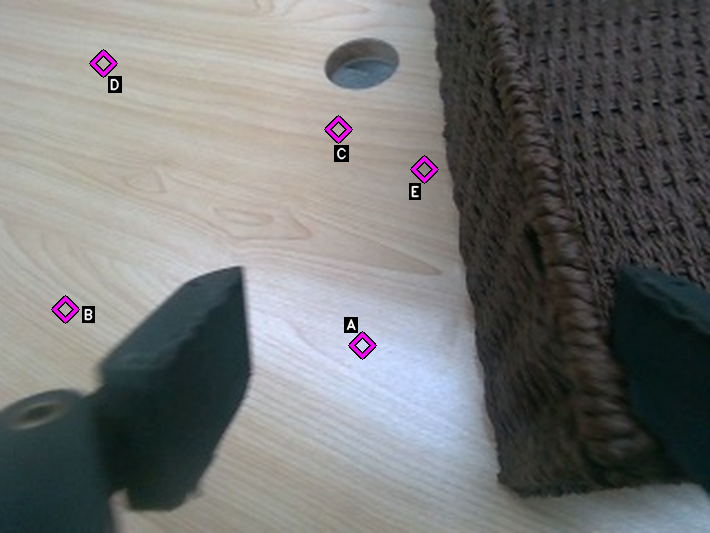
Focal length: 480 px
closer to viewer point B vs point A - Point A
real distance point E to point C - 2.5 inches
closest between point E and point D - Point E
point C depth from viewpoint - 11.6 inches
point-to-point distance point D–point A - 11.8 inches
